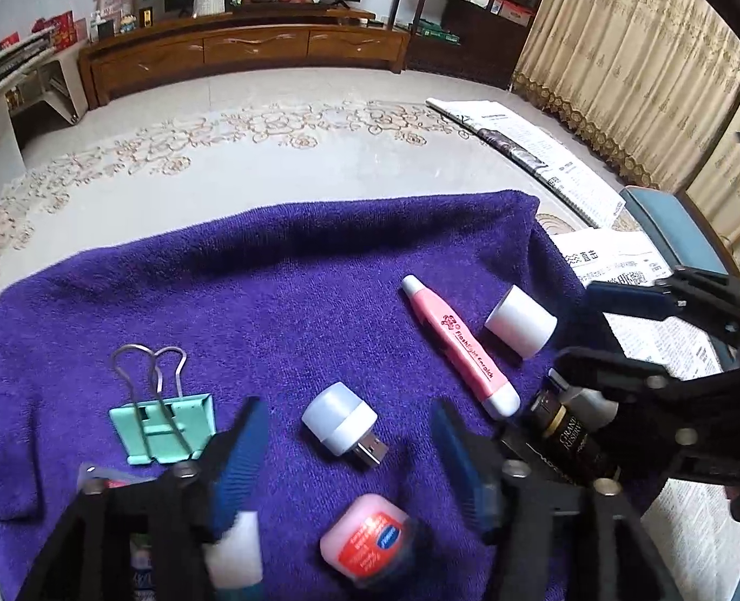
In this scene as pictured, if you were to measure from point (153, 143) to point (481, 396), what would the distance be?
1.075 feet

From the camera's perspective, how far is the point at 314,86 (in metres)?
1.36

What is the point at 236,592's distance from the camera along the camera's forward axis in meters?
0.06

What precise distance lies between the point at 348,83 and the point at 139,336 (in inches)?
68.25

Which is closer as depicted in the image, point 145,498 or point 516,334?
point 145,498

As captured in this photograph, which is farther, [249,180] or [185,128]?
[185,128]

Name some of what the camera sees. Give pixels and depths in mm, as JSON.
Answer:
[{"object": "USB light", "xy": [342, 425], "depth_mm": 113}, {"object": "towel", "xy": [258, 288], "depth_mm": 161}, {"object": "long low wooden cabinet", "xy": [246, 49], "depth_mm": 1269}, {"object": "pale floor", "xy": [301, 160], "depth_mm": 244}]

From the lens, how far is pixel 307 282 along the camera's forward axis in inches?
6.68

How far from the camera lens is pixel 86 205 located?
18.0 cm

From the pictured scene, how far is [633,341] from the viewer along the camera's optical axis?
210mm

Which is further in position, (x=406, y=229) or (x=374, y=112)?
(x=374, y=112)

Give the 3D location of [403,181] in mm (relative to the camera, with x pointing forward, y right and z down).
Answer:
(252, 27, -95)

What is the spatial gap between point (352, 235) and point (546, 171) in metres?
0.29

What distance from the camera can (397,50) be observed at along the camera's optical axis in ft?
5.20

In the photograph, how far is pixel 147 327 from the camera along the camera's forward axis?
0.14 meters

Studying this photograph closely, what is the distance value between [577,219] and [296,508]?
353 millimetres

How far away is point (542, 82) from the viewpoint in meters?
1.88

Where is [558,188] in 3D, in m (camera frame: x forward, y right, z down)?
(0.304, 0.205, -0.123)
